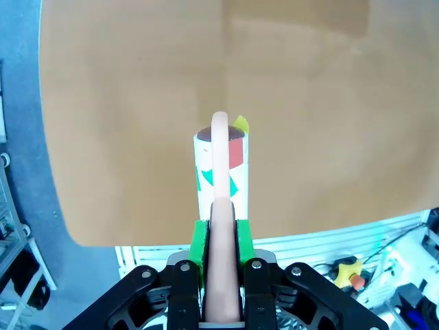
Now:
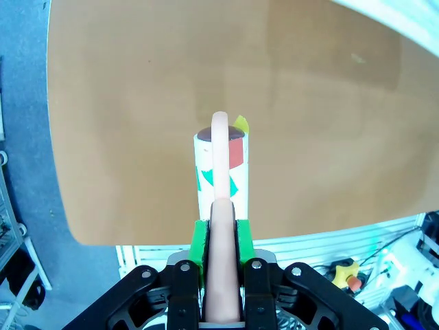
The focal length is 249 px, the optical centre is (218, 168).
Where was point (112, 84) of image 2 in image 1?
[107, 85]
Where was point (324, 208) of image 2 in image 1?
[325, 206]
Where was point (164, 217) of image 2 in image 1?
[162, 217]
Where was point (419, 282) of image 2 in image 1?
[423, 280]
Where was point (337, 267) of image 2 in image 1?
[340, 265]
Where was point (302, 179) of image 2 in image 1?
[302, 177]
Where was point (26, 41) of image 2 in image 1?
[25, 43]
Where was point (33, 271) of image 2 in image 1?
[38, 271]
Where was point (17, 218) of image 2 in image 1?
[21, 220]
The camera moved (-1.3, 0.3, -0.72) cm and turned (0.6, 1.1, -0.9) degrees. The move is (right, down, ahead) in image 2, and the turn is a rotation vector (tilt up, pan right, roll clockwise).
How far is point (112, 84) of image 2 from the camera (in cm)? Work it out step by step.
Same point in image 1: (107, 85)
Lens distortion: too large to triangulate
Depth ≈ 36.7 cm
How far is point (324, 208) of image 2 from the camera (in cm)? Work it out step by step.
Same point in image 1: (325, 206)
Lens distortion: too large to triangulate
Depth ≈ 49.5 cm
